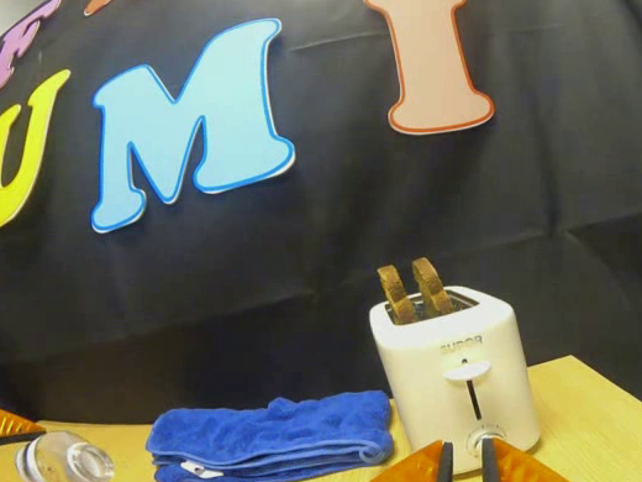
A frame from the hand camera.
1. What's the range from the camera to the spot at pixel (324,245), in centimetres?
52.5 centimeters
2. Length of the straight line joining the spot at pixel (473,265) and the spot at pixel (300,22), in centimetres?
51.1 centimeters
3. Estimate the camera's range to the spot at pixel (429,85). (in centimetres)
53.0 centimeters
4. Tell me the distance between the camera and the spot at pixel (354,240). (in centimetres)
52.4 centimeters
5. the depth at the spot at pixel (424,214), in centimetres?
52.1 centimeters
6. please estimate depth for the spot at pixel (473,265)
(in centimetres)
51.1 centimeters
